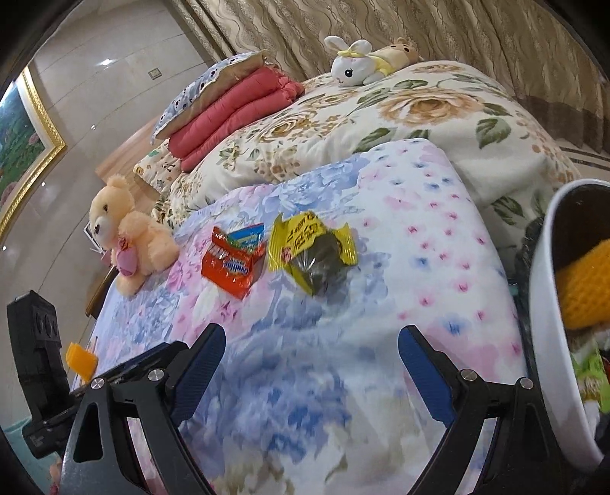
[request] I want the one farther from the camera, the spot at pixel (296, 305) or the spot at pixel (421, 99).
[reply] The spot at pixel (421, 99).
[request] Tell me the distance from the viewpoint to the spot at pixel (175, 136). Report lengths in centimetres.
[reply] 76.7 cm.
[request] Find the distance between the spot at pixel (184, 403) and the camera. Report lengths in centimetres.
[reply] 6.5 cm.
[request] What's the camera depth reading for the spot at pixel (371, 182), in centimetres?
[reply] 23.5 cm.
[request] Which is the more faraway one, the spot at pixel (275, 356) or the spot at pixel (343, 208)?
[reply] The spot at pixel (343, 208).
